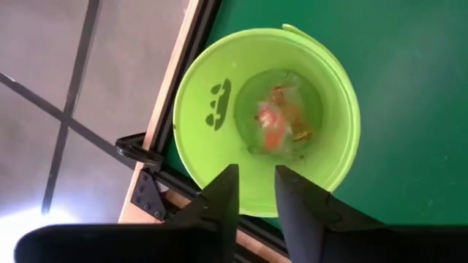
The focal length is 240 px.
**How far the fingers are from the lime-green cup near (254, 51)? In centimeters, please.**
About 14.0 cm from the lime-green cup near (254, 51).

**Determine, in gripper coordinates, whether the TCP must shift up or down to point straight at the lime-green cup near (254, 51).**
Go up.

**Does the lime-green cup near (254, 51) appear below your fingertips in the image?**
No.

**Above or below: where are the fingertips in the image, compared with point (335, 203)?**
In the image, the fingertips are above point (335, 203).

